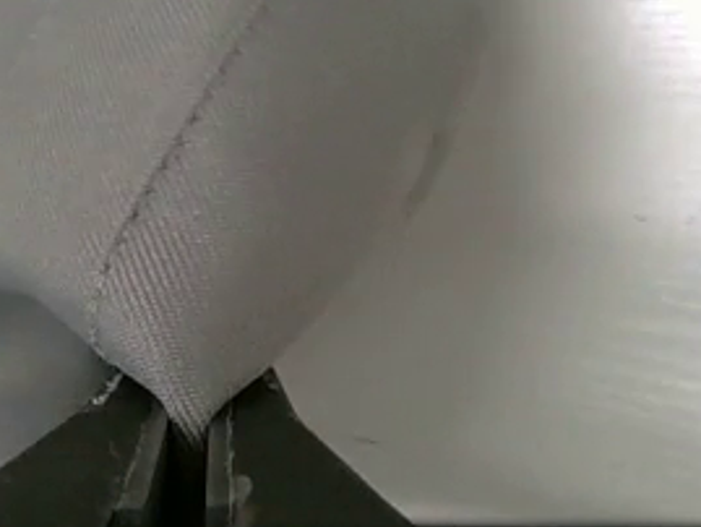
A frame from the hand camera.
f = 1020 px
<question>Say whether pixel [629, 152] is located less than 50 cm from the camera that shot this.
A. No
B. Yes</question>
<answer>B</answer>
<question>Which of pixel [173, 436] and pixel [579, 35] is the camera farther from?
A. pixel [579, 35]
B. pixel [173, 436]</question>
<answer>A</answer>
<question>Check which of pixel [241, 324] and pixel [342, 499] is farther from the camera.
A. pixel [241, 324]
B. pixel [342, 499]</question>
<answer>A</answer>
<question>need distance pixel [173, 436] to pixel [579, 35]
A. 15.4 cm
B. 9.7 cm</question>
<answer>A</answer>
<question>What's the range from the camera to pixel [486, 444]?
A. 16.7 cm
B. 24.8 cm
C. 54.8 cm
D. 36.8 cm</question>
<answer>B</answer>
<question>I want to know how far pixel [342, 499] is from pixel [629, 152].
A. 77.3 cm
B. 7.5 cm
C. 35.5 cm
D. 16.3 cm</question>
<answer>D</answer>
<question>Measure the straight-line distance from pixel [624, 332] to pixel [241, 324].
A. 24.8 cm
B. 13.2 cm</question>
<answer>B</answer>
